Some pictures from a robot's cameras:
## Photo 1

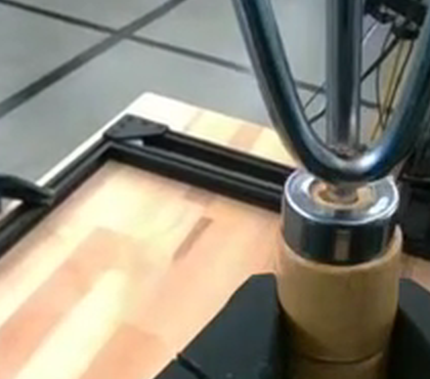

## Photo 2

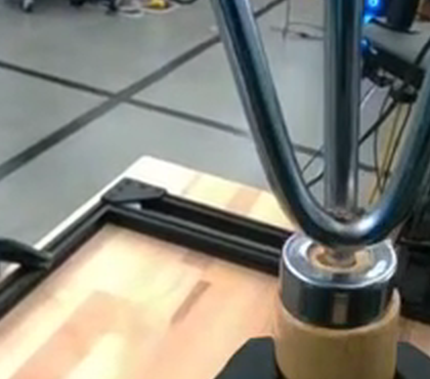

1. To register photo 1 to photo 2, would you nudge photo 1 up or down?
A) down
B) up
A
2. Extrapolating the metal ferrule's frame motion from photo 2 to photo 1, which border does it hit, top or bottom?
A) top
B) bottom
A
